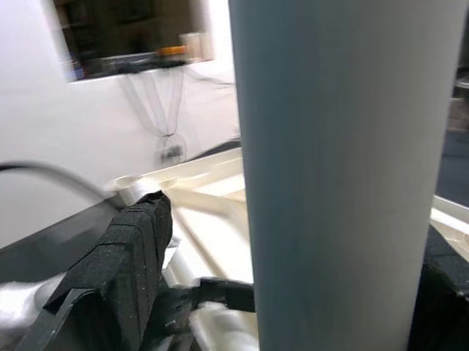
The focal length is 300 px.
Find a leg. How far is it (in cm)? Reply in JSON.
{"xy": [344, 168], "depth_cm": 4.6}
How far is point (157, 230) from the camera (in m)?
0.09
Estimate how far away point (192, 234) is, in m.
0.37
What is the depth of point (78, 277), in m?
0.06
